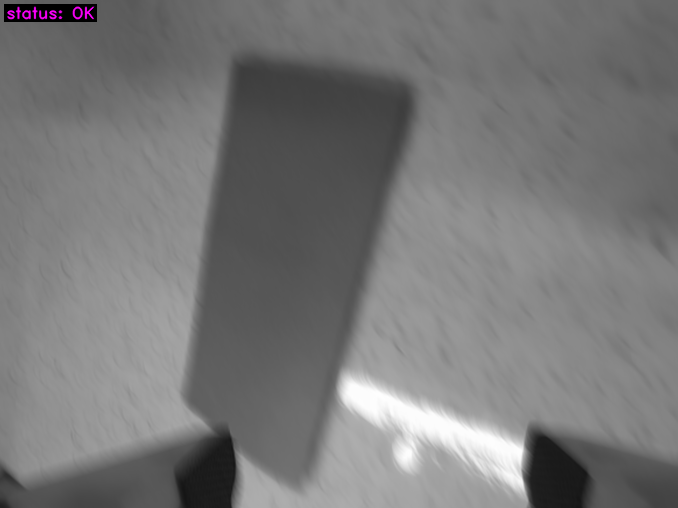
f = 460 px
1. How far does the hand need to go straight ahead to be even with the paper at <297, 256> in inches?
5 inches
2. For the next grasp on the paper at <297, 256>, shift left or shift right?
left
